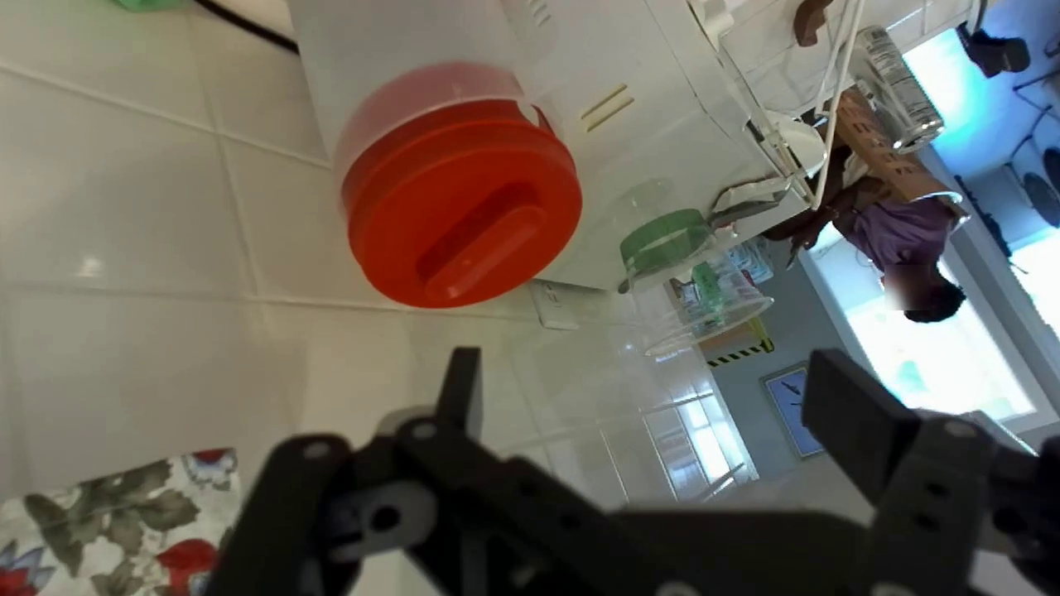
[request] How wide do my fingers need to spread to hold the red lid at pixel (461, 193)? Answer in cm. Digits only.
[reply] 10.8
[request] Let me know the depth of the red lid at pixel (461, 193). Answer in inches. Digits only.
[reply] 10.6
